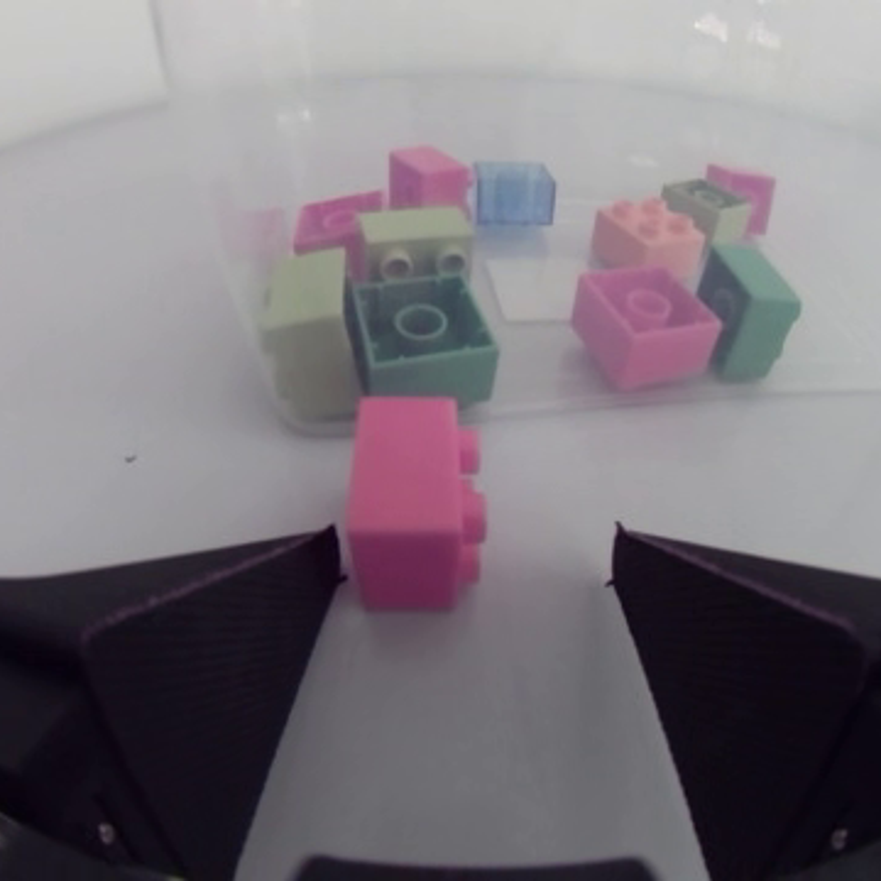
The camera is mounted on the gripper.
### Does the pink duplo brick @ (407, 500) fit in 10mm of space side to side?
no

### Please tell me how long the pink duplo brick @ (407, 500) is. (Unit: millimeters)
about 43mm

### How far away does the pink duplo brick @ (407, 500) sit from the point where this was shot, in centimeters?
about 9.1cm

